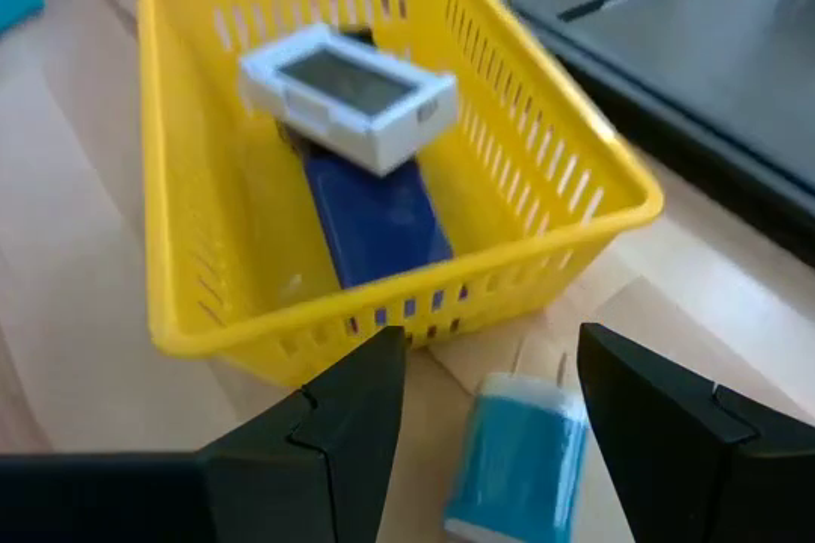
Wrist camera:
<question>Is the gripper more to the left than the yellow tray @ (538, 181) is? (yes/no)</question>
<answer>yes</answer>
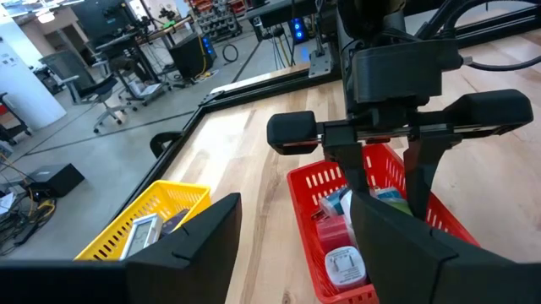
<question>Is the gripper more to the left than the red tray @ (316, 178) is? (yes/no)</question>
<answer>yes</answer>
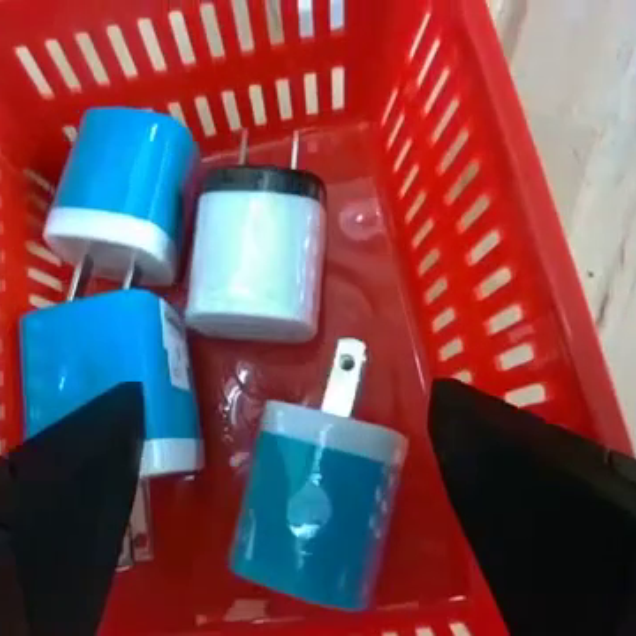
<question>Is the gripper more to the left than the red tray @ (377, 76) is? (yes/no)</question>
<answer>yes</answer>
